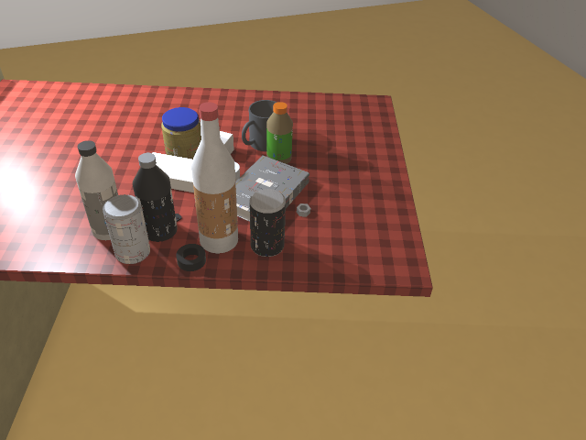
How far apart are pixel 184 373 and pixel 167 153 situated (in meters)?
0.839

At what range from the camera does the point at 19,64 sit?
3237 mm

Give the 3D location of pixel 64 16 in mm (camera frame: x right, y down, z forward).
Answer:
(-1424, -1264, 3381)

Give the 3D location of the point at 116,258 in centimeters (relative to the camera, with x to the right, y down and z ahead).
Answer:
(-33.1, 7.1, 101.9)

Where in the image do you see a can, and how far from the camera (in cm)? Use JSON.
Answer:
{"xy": [126, 228], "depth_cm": 95.5}

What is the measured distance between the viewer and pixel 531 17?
3.668 m

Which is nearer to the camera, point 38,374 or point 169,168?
point 169,168

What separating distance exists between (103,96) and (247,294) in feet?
2.962

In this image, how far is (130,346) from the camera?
6.054 ft

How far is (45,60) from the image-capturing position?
3.281 m

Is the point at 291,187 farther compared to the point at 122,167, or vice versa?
the point at 122,167

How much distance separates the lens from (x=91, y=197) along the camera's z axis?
3.240ft

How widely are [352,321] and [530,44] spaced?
8.940ft

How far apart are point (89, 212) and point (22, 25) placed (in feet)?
9.485

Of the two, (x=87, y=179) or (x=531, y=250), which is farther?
(x=531, y=250)

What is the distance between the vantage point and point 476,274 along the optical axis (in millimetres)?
2140

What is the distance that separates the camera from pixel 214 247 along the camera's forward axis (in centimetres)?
103.7

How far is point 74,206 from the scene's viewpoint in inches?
44.53
